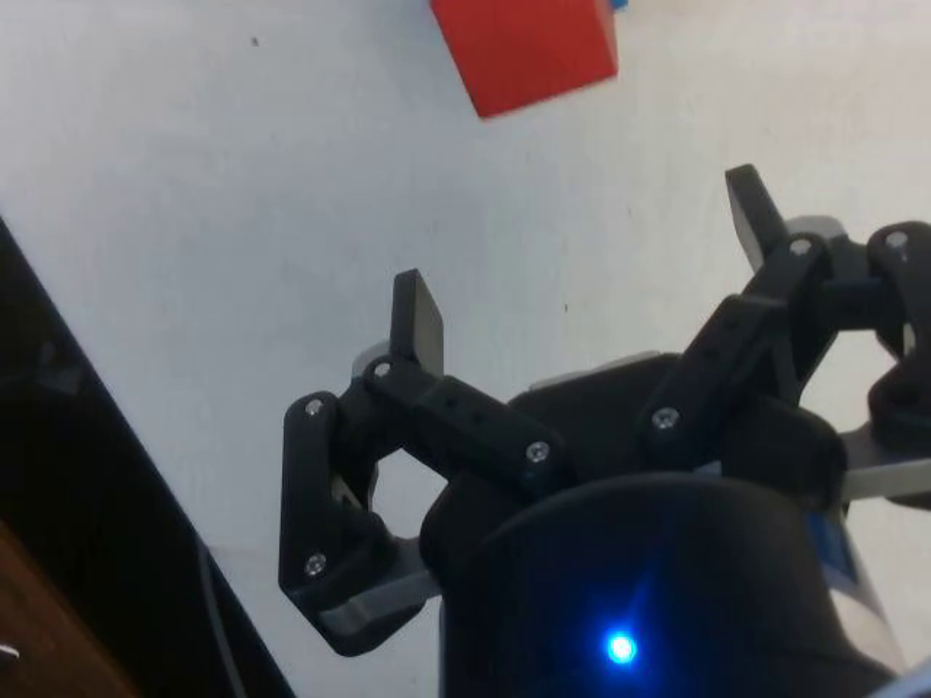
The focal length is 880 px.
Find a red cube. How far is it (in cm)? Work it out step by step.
Position in the image: (524, 53)
Opposite edges: (453, 59), (617, 59)
Apparent span = 617 - 453 = 164 px
True span ~ 5.1 cm
Depth = focal length * true span / apparent span = 880 * 5.1 / 164 = 27.4 cm
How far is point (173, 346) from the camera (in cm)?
53.1
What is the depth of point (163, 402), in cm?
56.7
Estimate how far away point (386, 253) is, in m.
0.467
